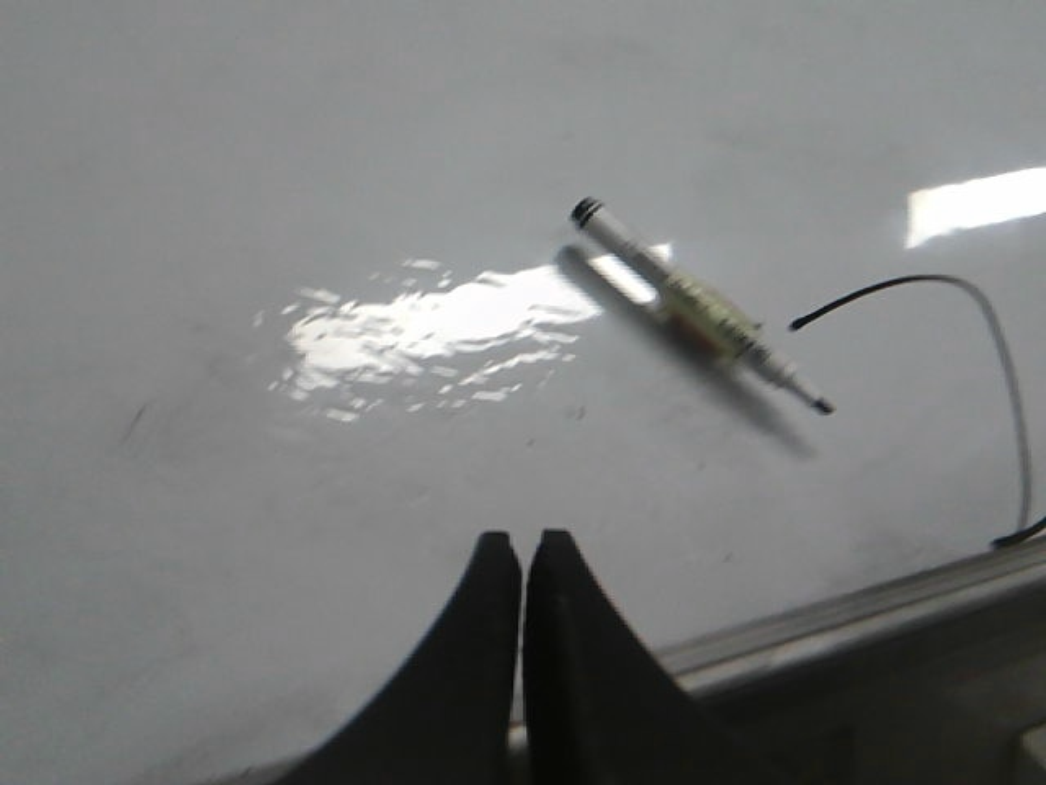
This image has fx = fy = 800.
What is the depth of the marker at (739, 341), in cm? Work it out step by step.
Actual size ≈ 13.7 cm
Opposite edges: (571, 214), (831, 411)
Size in pixels = √((831 − 571)² + (411 − 214)²) = 326 px
Distance = focal length × actual size / size in pixels = 800 × 13.7 / 326 = 33.6 cm
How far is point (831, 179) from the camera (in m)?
0.408
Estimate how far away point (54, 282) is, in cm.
29.0
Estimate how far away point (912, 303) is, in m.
0.380
